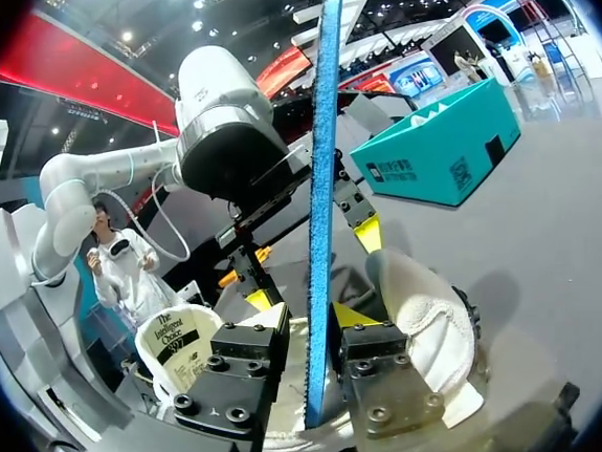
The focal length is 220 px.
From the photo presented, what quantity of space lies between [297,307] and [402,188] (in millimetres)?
321

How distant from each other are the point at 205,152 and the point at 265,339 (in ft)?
0.382

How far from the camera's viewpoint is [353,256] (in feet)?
1.297

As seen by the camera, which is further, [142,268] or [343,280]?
[142,268]

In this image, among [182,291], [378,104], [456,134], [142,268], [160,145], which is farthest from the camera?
[378,104]

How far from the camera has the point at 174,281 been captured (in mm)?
2461

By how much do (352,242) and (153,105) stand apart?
6901mm

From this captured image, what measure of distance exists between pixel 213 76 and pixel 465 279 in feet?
1.158

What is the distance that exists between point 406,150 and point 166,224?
9.170ft

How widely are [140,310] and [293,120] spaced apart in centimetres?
250.0

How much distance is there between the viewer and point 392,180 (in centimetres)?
46.2

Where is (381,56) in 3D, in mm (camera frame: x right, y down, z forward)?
(2942, -6278, 6045)

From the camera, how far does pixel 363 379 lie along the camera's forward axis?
0.202ft

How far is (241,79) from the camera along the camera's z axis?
199 millimetres

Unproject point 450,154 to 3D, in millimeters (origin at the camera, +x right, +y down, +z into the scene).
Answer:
(225, -107, 267)

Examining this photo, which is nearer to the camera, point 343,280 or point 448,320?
point 448,320

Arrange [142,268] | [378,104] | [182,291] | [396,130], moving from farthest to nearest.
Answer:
[378,104]
[182,291]
[142,268]
[396,130]

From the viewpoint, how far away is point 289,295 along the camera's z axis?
1.385 ft

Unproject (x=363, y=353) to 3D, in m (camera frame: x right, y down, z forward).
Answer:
(0.024, 0.050, 0.073)

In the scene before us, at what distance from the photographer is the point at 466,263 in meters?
0.193

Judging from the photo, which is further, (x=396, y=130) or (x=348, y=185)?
(x=396, y=130)

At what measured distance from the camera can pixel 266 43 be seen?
5.301 metres

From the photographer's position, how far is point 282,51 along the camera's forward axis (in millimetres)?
5490
